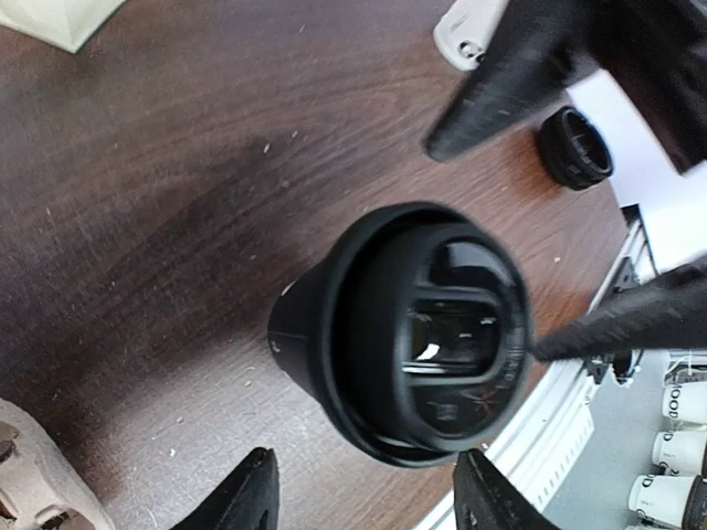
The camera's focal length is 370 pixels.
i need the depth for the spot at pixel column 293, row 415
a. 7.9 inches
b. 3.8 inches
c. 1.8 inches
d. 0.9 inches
a.
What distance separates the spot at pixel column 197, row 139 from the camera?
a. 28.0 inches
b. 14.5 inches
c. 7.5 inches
c.
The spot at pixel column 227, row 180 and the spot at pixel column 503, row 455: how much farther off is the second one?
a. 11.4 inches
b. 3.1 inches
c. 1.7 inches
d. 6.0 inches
b.
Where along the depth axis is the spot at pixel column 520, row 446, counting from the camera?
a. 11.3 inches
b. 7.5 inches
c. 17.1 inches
a.
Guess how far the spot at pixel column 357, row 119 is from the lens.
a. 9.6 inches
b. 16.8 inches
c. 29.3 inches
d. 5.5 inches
a.
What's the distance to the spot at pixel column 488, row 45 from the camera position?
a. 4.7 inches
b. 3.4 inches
b.
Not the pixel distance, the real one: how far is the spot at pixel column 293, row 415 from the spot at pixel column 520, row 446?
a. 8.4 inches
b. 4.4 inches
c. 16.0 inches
a.
